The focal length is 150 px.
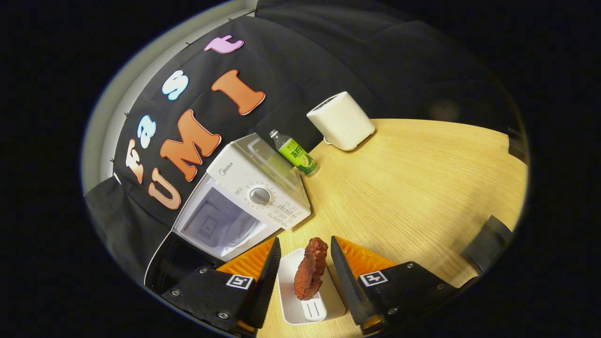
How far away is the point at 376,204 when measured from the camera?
0.712 feet

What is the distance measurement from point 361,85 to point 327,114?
54.9 centimetres

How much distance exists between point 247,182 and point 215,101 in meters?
0.631

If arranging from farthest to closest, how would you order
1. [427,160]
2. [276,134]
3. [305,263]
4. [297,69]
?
1. [297,69]
2. [276,134]
3. [427,160]
4. [305,263]

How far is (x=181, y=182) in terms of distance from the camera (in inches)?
27.72

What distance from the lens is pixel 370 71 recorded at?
52.7cm

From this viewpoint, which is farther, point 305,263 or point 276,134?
point 276,134

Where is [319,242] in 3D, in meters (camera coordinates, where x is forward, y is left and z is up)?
(0.131, -0.018, -0.078)

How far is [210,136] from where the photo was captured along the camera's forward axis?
648 mm

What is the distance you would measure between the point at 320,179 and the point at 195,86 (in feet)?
2.776

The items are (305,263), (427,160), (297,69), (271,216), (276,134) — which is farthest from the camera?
(297,69)

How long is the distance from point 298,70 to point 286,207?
28.44 inches

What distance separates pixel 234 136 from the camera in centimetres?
67.2

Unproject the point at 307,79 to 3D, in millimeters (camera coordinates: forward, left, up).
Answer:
(612, -29, 524)

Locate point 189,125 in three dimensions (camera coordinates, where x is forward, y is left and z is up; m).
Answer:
(0.600, 0.600, 0.285)

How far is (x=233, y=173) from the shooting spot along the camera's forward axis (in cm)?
26.0

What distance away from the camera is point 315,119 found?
0.386 m

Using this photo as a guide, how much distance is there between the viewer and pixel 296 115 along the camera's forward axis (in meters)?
0.682

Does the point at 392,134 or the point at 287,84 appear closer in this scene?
the point at 392,134

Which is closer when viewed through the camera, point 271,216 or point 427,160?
point 427,160

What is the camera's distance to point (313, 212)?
12.81 inches

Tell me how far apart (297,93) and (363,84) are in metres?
0.378

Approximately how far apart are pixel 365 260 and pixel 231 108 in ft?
2.599
